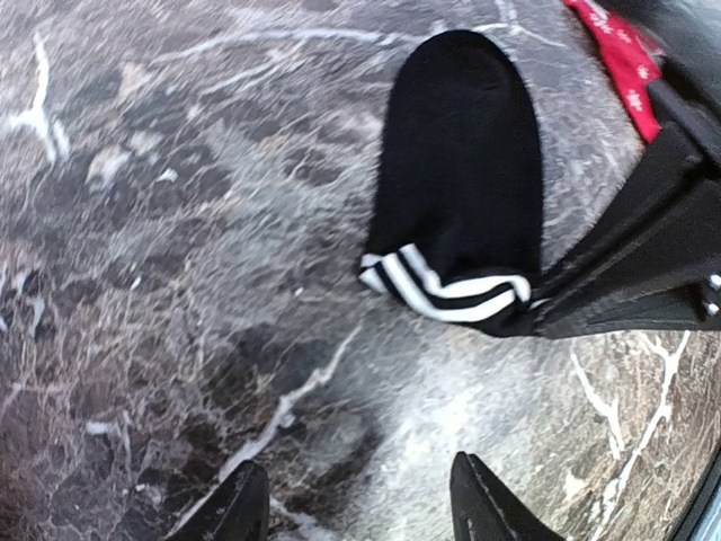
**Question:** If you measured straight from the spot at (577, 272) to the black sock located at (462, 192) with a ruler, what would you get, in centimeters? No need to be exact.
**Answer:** Just about 5 cm.

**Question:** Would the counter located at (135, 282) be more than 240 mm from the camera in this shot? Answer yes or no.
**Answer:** No

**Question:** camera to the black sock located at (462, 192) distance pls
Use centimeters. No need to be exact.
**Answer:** Approximately 14 cm.

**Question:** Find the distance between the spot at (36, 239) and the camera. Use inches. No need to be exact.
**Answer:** About 4 in from the camera.

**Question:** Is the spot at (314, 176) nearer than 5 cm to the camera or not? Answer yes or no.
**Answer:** No

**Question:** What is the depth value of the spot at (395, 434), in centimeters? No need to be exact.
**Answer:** 12 cm, roughly.

